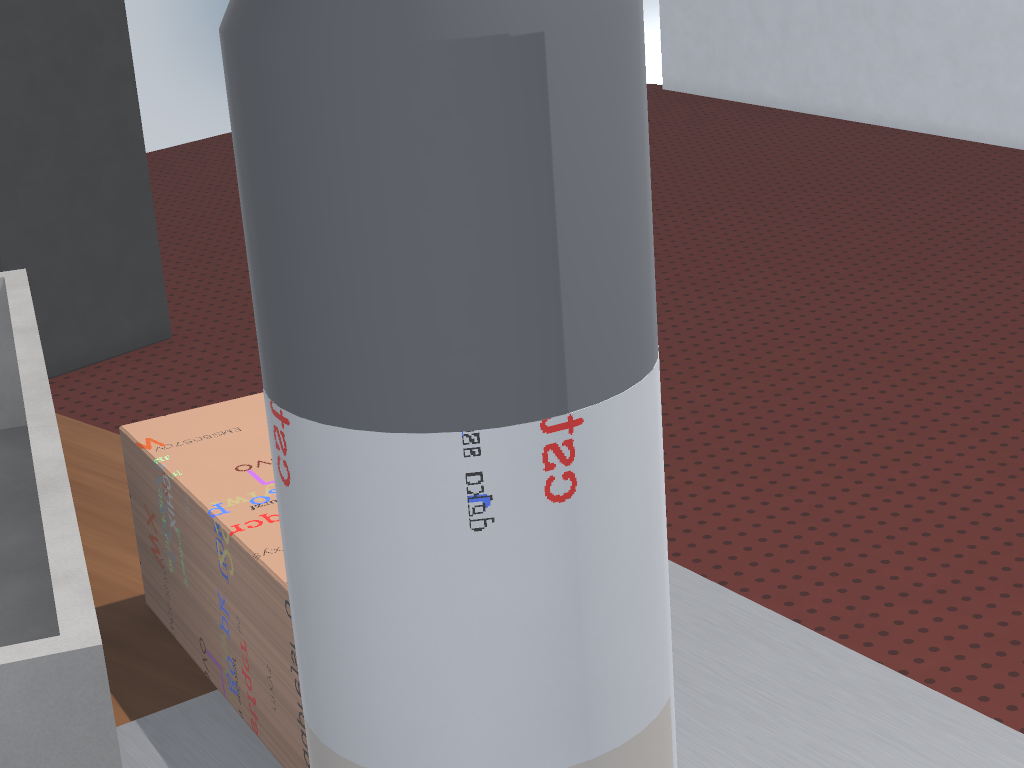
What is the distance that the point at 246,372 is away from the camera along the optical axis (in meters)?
3.394

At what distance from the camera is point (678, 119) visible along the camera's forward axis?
212.74 inches

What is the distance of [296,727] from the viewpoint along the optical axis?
1.661ft

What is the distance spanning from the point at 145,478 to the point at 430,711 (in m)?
0.254

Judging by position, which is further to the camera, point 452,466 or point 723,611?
point 723,611

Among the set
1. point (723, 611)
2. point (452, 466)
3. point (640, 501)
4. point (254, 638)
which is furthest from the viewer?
point (723, 611)

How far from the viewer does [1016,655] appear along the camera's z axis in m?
2.158

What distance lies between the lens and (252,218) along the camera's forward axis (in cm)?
36.1

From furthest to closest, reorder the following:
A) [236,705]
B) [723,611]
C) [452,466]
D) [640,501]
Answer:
1. [723,611]
2. [236,705]
3. [640,501]
4. [452,466]

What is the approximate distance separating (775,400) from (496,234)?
108.22 inches

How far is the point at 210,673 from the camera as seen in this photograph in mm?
580

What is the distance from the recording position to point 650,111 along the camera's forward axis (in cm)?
555.4

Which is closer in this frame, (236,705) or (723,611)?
(236,705)

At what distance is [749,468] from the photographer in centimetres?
277.1

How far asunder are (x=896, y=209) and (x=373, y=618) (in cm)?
397.9

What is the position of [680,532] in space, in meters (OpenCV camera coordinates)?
(0.245, 0.216, 2.564)

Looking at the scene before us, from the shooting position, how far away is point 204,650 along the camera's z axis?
0.581m

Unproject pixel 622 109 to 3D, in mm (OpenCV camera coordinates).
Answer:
(22, -55, 350)

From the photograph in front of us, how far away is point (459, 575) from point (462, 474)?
2.2 cm

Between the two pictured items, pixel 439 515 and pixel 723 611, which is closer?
pixel 439 515

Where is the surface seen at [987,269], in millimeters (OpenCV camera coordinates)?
(997, -240, 3692)

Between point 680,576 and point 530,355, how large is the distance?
299 mm

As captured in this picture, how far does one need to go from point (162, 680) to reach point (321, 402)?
262 mm
